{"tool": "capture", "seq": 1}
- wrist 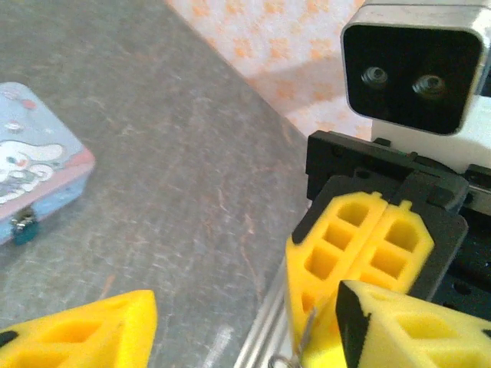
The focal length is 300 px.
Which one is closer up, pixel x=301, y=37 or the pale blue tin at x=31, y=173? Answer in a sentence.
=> In the depth comparison of pixel x=301, y=37 and the pale blue tin at x=31, y=173, the closer one is the pale blue tin at x=31, y=173.
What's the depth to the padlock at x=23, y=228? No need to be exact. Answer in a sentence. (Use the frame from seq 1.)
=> From the look of it, the padlock at x=23, y=228 is 304mm from the camera.
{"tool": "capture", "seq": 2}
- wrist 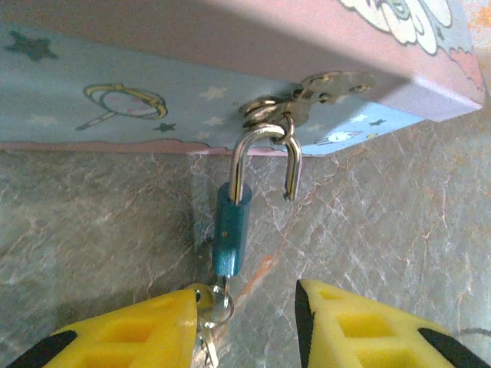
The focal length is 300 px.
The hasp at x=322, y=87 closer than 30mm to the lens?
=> No
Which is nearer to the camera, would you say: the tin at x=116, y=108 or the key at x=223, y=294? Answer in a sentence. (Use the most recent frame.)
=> Between the tin at x=116, y=108 and the key at x=223, y=294, the lens is nearest to the tin.
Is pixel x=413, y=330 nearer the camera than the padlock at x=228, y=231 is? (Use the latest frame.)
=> Yes
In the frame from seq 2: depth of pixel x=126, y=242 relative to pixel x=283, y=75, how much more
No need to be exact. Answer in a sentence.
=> The depth gap between pixel x=283, y=75 and the farther pixel x=126, y=242 is 33mm.
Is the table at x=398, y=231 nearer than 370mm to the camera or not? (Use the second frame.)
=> Yes
